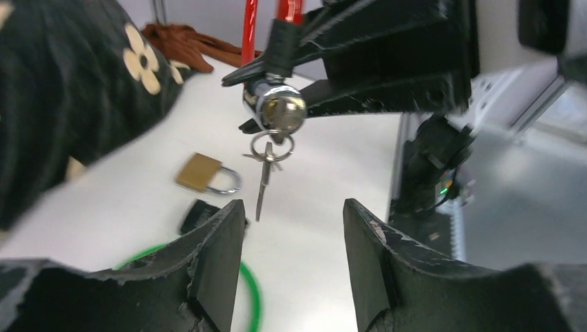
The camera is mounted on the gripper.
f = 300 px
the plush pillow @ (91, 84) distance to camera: 17 inches
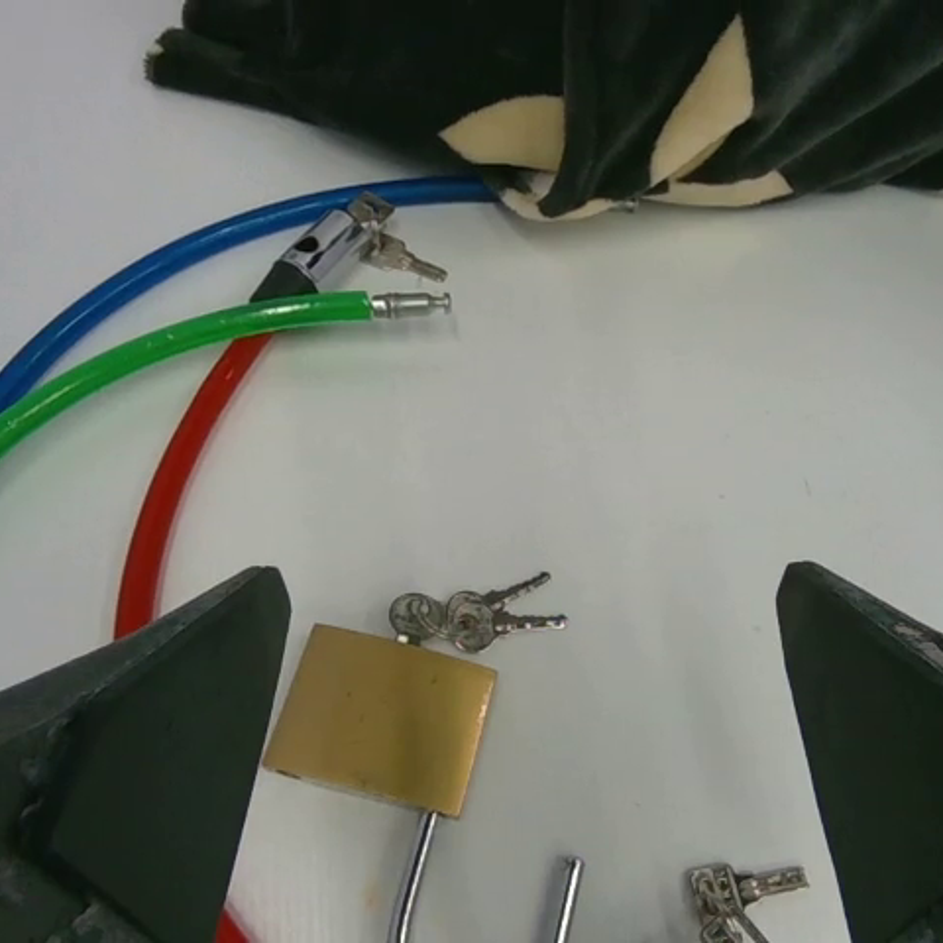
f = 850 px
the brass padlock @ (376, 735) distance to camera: 11 inches
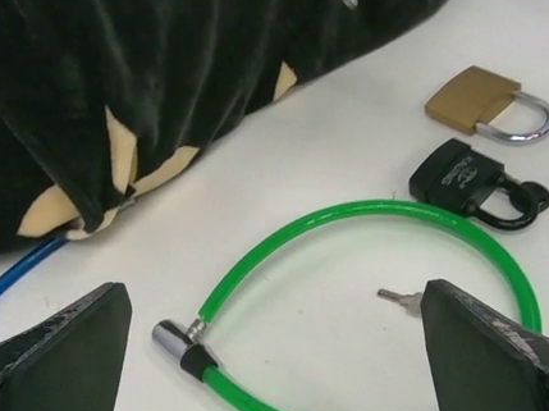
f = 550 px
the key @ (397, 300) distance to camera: 15 inches
